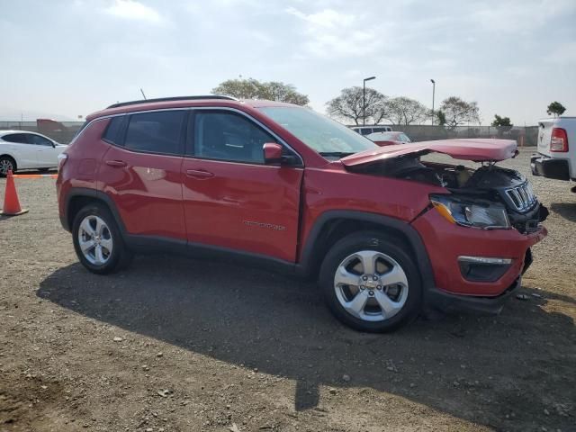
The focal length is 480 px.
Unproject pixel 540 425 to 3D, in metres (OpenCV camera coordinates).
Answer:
(1.34, 1.11, 2.53)

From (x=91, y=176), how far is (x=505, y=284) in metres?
3.96

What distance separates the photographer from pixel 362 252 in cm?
348

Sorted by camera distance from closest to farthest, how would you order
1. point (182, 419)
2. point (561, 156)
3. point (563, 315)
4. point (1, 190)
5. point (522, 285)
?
point (182, 419) → point (563, 315) → point (522, 285) → point (561, 156) → point (1, 190)

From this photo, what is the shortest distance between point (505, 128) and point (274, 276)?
50.1m

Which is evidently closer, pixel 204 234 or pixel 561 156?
pixel 204 234

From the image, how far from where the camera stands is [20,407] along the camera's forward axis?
2736 mm

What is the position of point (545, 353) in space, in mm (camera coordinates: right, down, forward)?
(1782, 949, 3295)

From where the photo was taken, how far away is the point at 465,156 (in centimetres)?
327

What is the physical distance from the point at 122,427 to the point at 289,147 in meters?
2.29

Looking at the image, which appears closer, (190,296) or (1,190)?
(190,296)

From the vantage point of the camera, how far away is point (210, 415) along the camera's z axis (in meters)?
2.65

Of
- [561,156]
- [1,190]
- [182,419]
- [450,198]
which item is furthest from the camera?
[1,190]

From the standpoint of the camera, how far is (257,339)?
3.55 meters

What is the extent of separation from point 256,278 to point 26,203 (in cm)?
679

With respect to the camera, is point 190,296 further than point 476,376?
Yes

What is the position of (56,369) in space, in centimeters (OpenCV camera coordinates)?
(-153, 101, 314)

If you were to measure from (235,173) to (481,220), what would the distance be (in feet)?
6.38

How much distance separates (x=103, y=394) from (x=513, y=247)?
110 inches

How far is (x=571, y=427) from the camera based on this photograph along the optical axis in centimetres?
250

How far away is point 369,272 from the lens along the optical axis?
3490mm

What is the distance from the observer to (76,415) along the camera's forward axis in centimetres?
266

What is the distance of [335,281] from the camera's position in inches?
141
